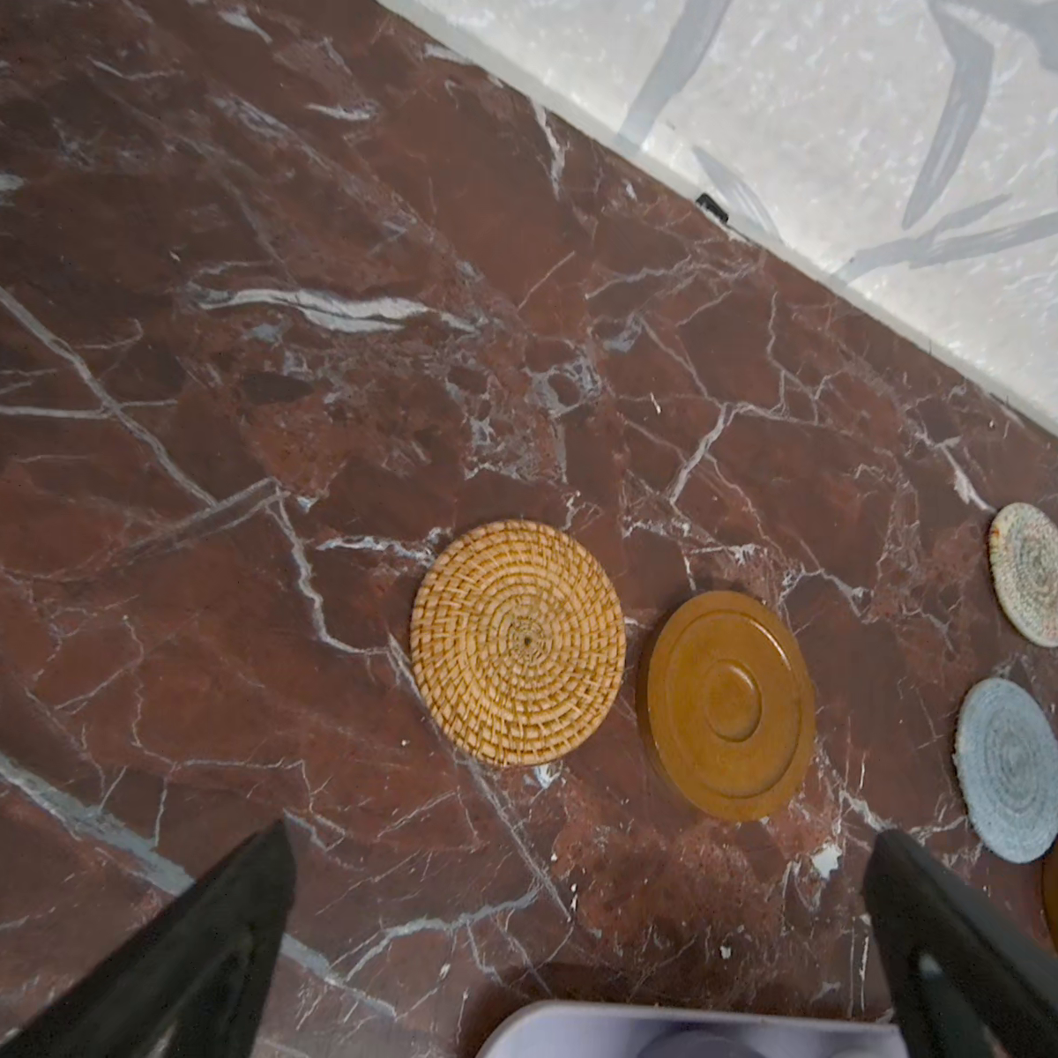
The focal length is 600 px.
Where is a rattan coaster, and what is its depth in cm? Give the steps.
Location: (518, 633)
Opposite edges: (411, 642), (624, 642)
Apparent size = 624 - 411 = 213 px
True size ≈ 10.4 cm
Distance from the camera = focal length · true size / apparent size = 600 · 10.4 / 213 = 29.3 cm
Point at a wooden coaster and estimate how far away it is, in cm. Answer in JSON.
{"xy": [730, 692], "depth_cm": 31.8}
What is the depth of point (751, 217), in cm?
46.1
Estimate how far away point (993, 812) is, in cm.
38.1
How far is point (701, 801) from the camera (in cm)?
29.1
